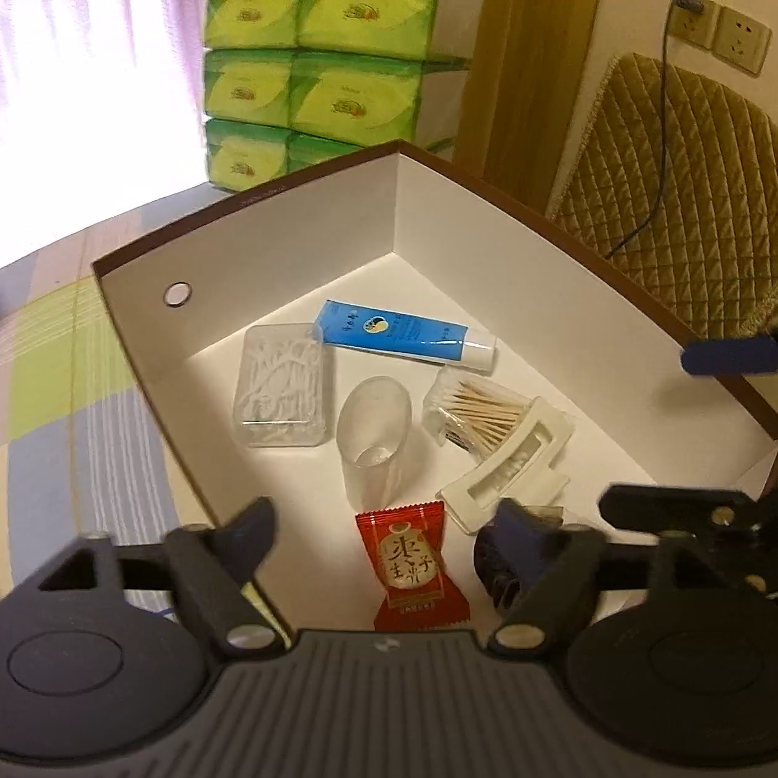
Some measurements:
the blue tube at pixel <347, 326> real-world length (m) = 0.14
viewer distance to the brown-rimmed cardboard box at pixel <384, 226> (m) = 0.37
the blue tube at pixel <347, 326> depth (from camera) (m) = 0.34
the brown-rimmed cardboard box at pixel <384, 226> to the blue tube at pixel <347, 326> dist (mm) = 100
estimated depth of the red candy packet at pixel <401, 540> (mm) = 241
